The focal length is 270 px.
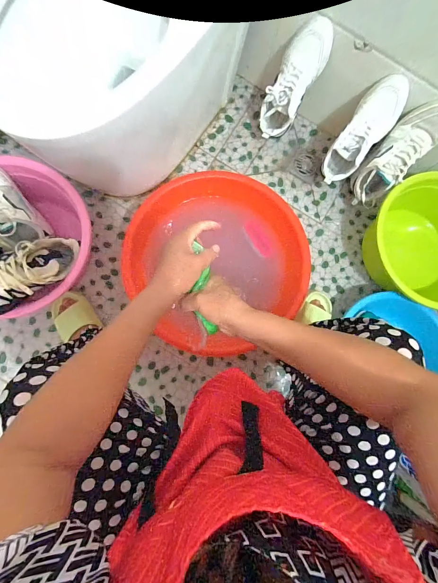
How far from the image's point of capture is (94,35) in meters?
0.576

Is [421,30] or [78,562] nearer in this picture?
[78,562]

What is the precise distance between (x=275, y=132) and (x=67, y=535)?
97.5cm

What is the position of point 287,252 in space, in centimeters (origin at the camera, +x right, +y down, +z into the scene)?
(18.6, -10.4, 72.9)

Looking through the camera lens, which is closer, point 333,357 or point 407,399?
point 407,399

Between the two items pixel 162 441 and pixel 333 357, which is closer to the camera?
pixel 333 357

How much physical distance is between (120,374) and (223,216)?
1.896 feet

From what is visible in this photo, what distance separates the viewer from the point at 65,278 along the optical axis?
0.649 meters

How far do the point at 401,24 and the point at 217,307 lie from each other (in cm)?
86.2

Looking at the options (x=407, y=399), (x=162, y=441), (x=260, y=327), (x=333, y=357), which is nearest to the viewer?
(x=407, y=399)

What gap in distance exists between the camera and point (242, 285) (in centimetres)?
82.8

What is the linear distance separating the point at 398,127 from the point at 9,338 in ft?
4.050

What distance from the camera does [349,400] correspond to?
32.3cm

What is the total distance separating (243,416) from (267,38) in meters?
1.027

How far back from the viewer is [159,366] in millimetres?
796

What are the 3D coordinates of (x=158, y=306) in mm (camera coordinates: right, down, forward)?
(-77, 19, 343)

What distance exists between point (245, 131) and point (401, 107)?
444 mm

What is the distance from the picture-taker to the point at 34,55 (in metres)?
0.522

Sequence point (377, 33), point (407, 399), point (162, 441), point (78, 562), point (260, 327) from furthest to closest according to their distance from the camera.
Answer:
point (377, 33), point (162, 441), point (260, 327), point (407, 399), point (78, 562)

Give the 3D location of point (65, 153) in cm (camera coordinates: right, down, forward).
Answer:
(-32.1, -28.9, 56.2)

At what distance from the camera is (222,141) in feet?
2.916

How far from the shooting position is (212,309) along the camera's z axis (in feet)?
1.225

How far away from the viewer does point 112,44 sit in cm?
58.9
